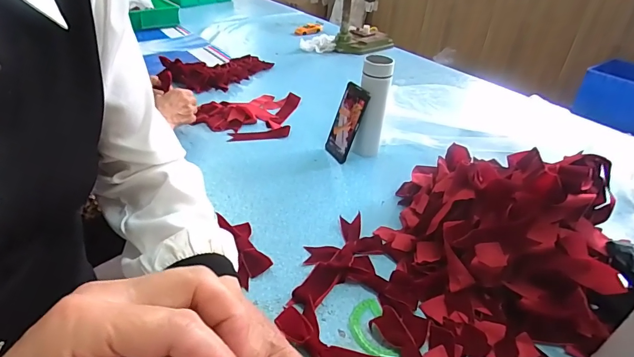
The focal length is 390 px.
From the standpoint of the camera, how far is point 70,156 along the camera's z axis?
327mm

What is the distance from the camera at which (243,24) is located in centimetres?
183.9

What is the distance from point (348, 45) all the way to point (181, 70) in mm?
680

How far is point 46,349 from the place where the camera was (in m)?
0.152

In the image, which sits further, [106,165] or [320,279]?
[320,279]

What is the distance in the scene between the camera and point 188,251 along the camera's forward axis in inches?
12.39

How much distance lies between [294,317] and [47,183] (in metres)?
0.338

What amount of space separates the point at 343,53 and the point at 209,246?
1.347 m

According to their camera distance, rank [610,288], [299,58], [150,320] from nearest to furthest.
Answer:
[150,320] < [610,288] < [299,58]

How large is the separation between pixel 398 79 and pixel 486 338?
1.024 meters

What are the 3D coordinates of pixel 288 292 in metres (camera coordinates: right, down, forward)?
(-0.043, 0.171, 0.584)

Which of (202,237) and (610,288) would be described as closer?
(202,237)

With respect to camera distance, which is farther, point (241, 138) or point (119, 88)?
point (241, 138)

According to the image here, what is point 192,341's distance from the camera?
16.7cm

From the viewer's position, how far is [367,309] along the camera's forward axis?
22.34 inches

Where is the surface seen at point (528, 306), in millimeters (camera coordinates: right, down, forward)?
(289, 175, 533)

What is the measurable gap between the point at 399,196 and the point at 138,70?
0.558 meters

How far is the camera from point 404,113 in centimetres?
104.1

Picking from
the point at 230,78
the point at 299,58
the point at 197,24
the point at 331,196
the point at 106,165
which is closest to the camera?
the point at 106,165

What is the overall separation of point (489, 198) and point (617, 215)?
1.436ft

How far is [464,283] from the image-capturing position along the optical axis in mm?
559

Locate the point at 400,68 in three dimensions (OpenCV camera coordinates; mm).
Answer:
(321, -422, 1503)

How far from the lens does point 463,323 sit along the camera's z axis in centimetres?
54.6
